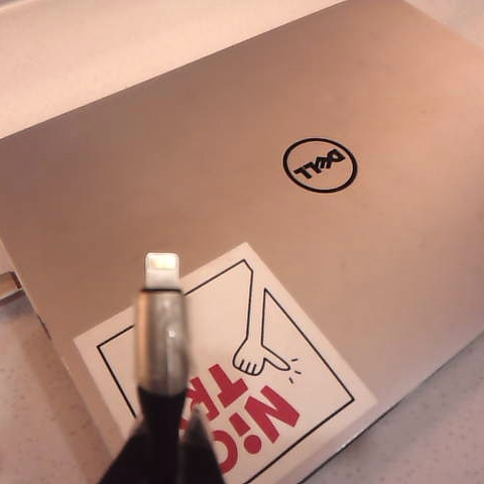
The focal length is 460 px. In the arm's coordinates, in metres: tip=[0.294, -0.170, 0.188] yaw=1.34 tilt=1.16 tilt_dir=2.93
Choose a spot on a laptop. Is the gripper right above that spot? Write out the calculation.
Laptop: at (339, 156)
Spot straight below the gripper: below the picture
Gap right in the picture: about 0.073 m
Gap up in the picture: about 0.166 m
Picture right, in the arm's axes = (cos(yaw), sin(yaw)) = (cos(1.34), sin(1.34)) = (0.229, 0.973)
Picture up, in the arm's axes = (-sin(yaw), cos(yaw)) = (-0.973, 0.229)
Move = gap right * picture right + gap up * picture up = 0.073 * (0.229, 0.973) + 0.166 * (-0.973, 0.229) = (-0.145, 0.109) m
Target = tip + move = (0.294, -0.170) + (-0.145, 0.109) = (0.149, -0.061) m
Distance to move = sqrt((-0.145)^2 + 0.109^2) = 0.181 m
Lined up (within 0.02 m)? 0.181 >= 0.02, so no
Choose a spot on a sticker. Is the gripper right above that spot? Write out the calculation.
Sticker: at (275, 390)
Spot straight below the gripper: below the picture
Gap right in the picture: about 0.031 m
Gap up in the picture: about 0.038 m
Picture right, in the arm's axes = (cos(yaw), sin(yaw)) = (cos(1.34), sin(1.34)) = (0.229, 0.973)
Picture up, in the arm's axes = (-sin(yaw), cos(yaw)) = (-0.973, 0.229)
Move = gap right * picture right + gap up * picture up = 0.031 * (0.229, 0.973) + 0.038 * (-0.973, 0.229) = (-0.030, 0.039) m
Target = tip + move = (0.294, -0.170) + (-0.030, 0.039) = (0.264, -0.131) m
Distance to move = sqrt((-0.030)^2 + 0.039^2) = 0.049 m
Lined up (within 0.02 m)? 0.049 >= 0.02, so no
